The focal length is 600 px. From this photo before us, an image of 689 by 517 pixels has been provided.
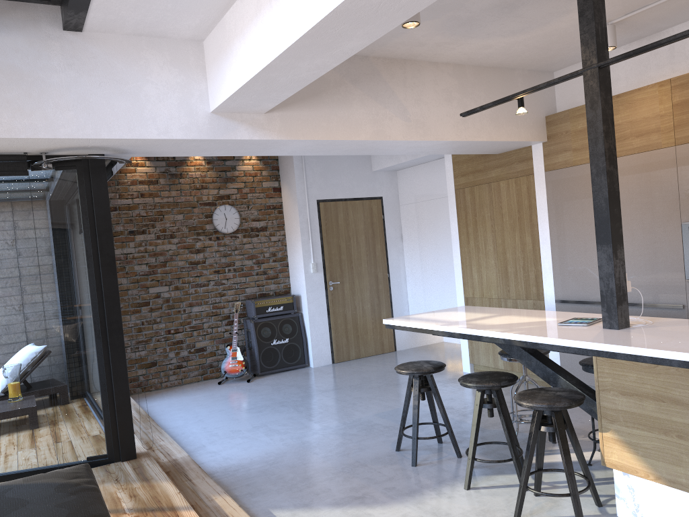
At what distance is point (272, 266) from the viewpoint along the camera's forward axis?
784 cm

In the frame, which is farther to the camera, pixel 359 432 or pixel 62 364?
pixel 359 432

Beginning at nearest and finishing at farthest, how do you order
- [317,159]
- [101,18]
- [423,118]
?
[101,18]
[423,118]
[317,159]

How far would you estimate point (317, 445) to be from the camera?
179 inches

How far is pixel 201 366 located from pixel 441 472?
4.27m

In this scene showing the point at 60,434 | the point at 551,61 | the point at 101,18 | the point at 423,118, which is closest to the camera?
the point at 101,18

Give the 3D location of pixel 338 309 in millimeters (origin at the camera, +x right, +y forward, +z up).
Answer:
(-74, 7769, -551)

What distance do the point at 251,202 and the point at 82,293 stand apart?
392cm

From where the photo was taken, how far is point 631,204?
182 inches

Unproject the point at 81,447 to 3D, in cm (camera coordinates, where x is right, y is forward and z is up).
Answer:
(-175, 397, -119)

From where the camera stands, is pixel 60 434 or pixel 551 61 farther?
pixel 551 61

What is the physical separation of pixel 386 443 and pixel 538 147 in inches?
116

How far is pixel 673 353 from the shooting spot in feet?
8.47

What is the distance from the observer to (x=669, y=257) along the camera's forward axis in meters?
4.39

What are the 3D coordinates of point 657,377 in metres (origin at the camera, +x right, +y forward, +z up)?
(1.40, 2.67, -0.49)

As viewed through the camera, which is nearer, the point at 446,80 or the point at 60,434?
the point at 60,434

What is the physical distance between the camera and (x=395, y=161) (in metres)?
7.58

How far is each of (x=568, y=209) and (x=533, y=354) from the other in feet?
6.06

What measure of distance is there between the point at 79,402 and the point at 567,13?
4.10m

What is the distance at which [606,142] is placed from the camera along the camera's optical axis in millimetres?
3195

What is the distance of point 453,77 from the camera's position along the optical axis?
476 cm

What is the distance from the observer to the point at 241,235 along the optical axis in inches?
301

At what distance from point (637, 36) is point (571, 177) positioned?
1.16 meters
